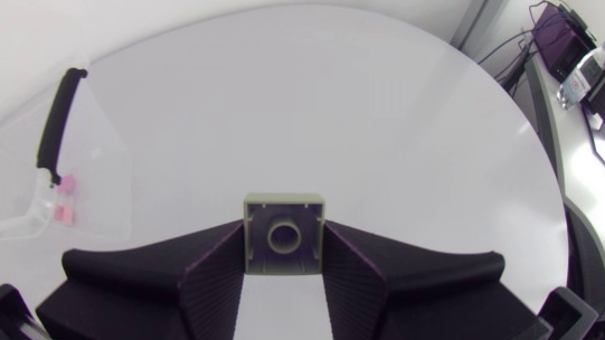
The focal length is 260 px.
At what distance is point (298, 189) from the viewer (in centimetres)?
30.6

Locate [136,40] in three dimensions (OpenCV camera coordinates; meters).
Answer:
(-0.363, -0.284, 0.421)

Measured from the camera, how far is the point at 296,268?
0.319 ft

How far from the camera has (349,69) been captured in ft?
1.296

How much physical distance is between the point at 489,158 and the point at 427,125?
130 mm

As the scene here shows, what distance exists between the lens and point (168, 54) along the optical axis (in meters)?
0.398

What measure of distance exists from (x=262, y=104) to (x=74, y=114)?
252mm

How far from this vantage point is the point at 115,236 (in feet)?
0.848

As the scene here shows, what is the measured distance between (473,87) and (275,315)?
51.9 centimetres

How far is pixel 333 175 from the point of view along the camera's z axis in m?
0.317

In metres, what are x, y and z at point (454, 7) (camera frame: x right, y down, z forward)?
(0.526, -0.536, 0.613)

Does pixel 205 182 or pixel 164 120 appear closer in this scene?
pixel 205 182

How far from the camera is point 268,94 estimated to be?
0.364m

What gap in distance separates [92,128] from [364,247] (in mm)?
277

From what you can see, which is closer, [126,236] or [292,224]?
[292,224]

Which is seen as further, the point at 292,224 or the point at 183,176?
the point at 183,176

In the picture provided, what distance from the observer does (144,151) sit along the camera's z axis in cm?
31.3
